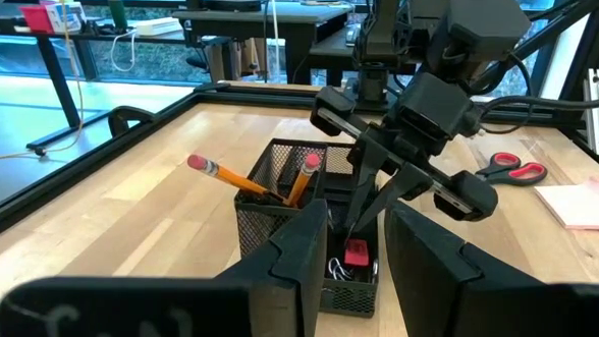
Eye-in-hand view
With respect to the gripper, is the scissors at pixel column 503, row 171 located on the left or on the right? Confirmed: right.
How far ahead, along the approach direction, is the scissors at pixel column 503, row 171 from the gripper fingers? 32.2 centimetres.
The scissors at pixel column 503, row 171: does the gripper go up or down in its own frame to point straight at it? The gripper should go down.
